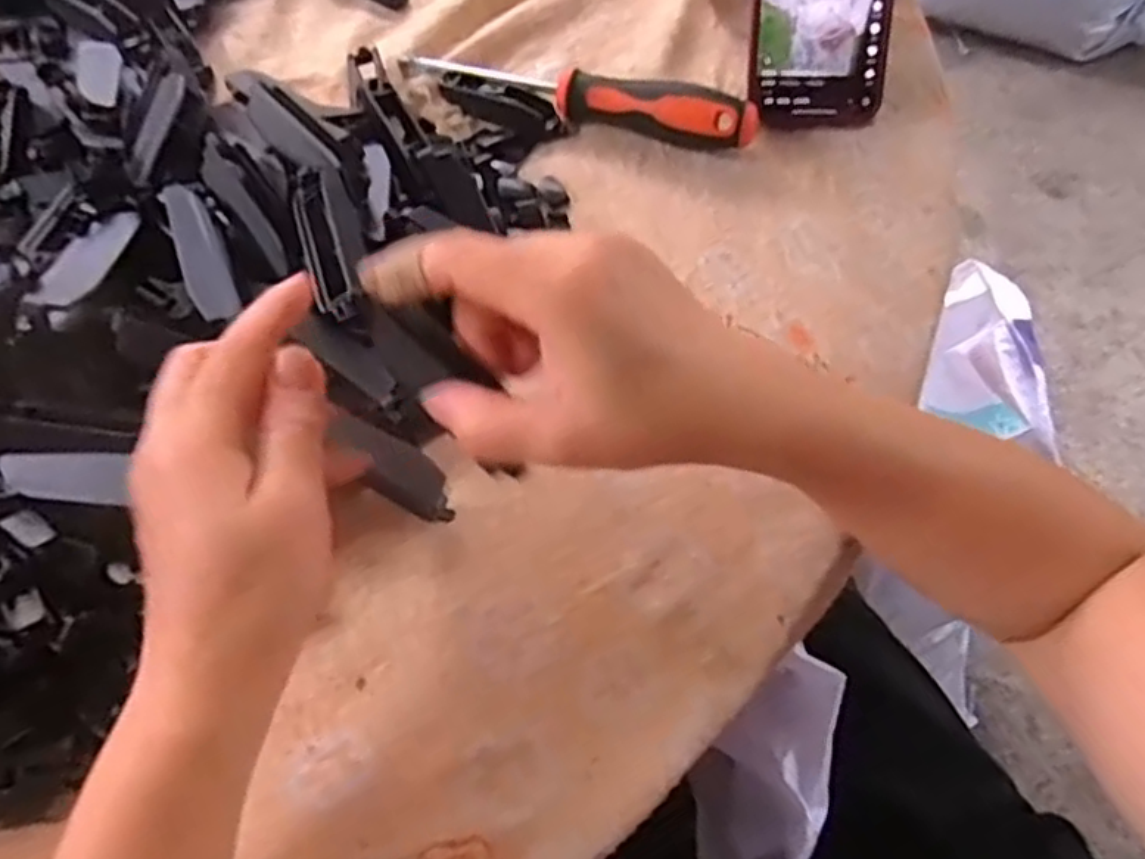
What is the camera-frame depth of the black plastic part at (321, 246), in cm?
36.6
